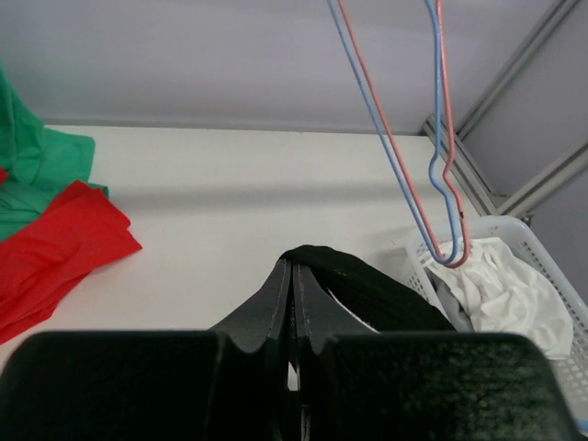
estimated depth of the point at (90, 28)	54.3 cm
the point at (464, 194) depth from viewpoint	79.9 cm
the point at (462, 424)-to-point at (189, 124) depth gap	70.3 cm
